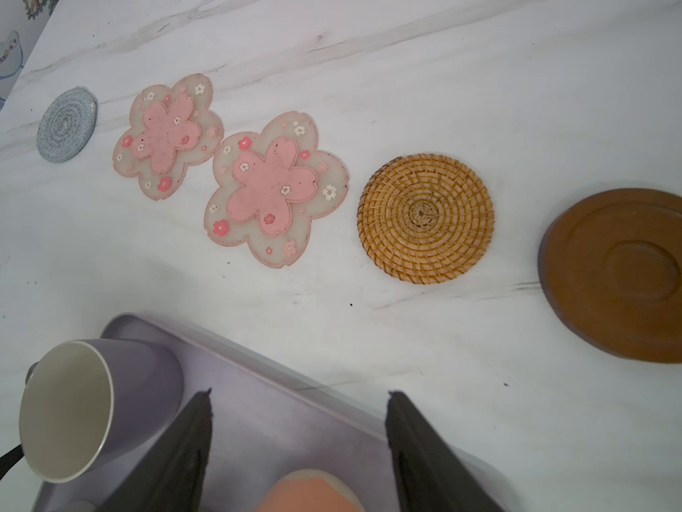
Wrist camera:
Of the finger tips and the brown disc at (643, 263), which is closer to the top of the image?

The brown disc at (643, 263) is nearer the top of the image than the finger tips.

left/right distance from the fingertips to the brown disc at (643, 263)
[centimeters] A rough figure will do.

The horizontal offset in the image from the tool tip to the brown disc at (643, 263) is 23 cm right.

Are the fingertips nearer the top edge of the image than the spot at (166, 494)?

Yes.

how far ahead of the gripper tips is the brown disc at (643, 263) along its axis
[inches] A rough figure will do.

Along where the gripper points, the separation between its tips and the brown disc at (643, 263) is 5 in.

